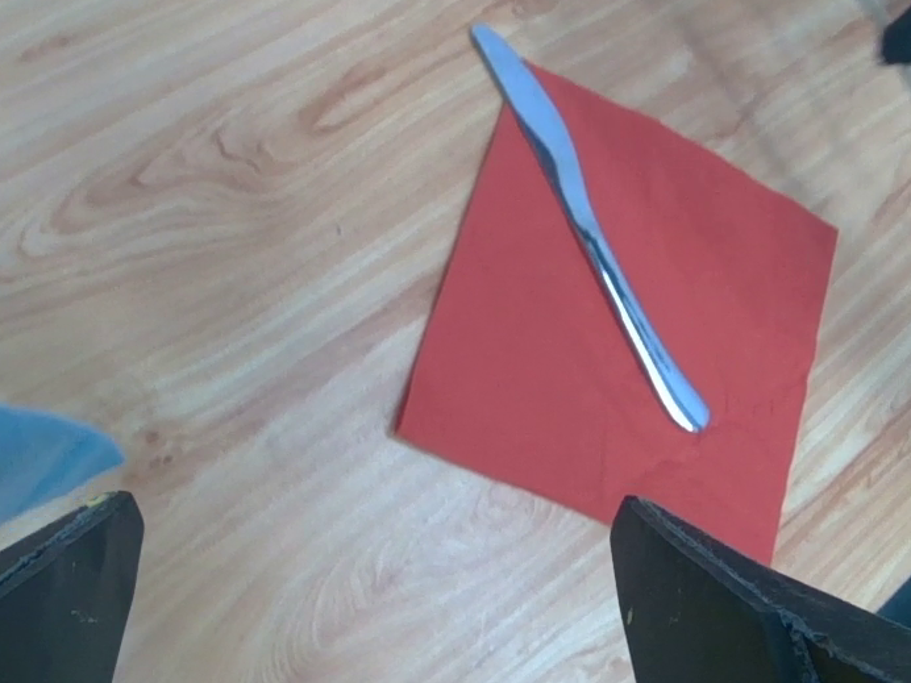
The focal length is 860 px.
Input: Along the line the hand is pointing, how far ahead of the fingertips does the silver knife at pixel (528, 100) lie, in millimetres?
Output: ~305 mm.
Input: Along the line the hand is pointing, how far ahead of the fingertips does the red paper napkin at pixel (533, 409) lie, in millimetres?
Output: ~175 mm.
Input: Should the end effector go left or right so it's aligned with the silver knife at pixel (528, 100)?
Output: Right.
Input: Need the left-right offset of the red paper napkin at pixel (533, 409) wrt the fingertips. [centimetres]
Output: 7.1 cm to the right.
